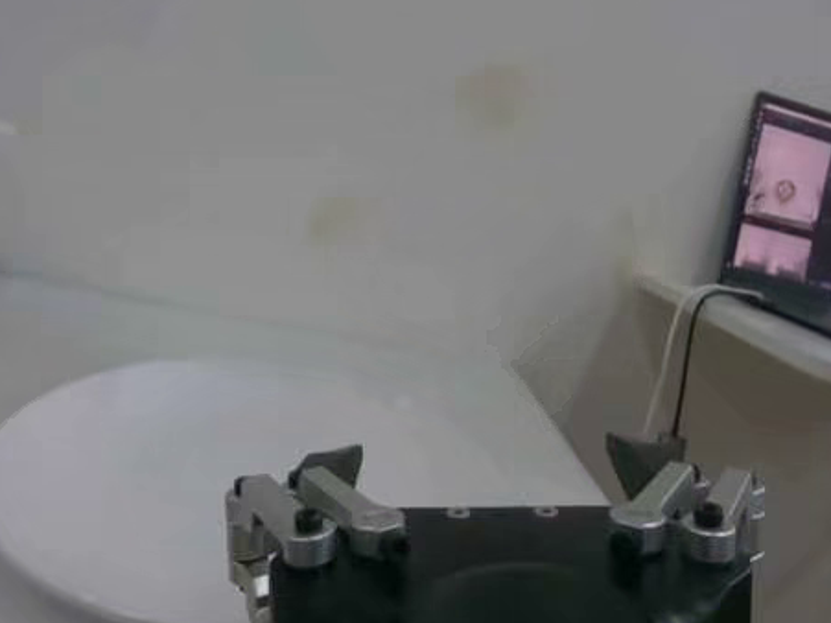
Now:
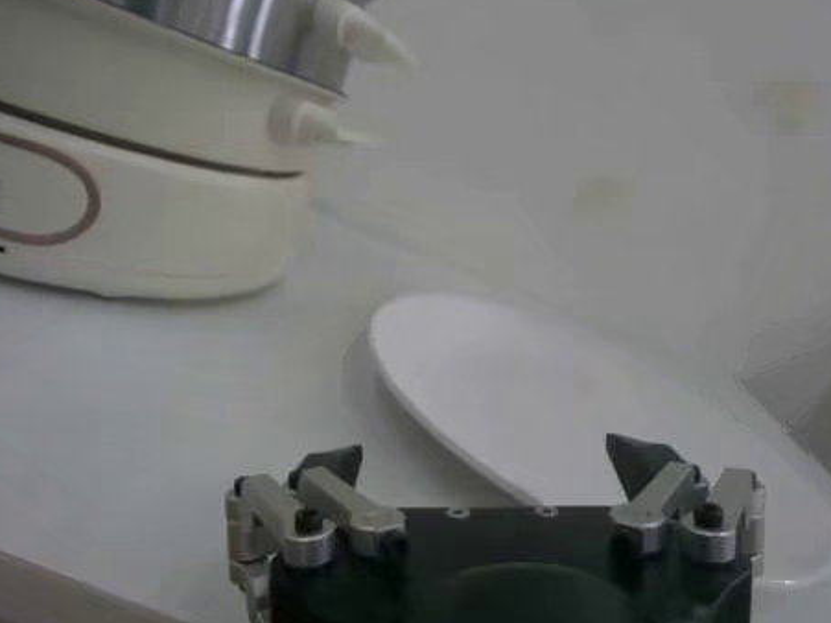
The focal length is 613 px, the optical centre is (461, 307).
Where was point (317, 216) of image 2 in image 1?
[29, 289]
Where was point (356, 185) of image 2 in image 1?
[70, 247]
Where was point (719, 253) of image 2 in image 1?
[463, 251]
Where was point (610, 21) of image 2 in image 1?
[304, 42]
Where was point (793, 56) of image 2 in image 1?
[487, 56]
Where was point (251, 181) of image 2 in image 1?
out of view
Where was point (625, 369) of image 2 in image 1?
[356, 393]
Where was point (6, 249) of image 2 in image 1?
out of view
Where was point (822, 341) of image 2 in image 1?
[575, 314]
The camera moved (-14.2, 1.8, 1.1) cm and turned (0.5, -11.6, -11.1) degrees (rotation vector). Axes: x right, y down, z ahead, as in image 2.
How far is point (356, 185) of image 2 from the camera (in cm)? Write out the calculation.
In image 1: (70, 247)
Lens distortion: small
Without the rotation = (70, 247) rotated by (-0.5, 11.6, 11.1) degrees = (242, 202)
Parallax in x = 242 - 356 = -114 px
Pixels from centre = 242 - 461 = -219 px
Depth = (focal length * move right - pixels from centre * move ahead) / parallax = (613 * (-14.2) - (-219) * 1.1) / (-114) = (-8704.6 - (-240.9)) / (-114) = -8463.7 / (-114) = 74.2 cm
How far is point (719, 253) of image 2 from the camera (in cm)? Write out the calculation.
In image 1: (463, 251)
Lens distortion: small
Without the rotation = (463, 251) rotated by (-0.5, 11.6, 11.1) degrees = (599, 269)
Parallax in x = 599 - 719 = -120 px
Pixels from centre = 599 - 461 = 138 px
Depth = (focal length * move right - pixels from centre * move ahead) / parallax = (613 * (-14.2) - 138 * 1.1) / (-120) = (-8704.6 - 151.8) / (-120) = -8856.4 / (-120) = 73.8 cm
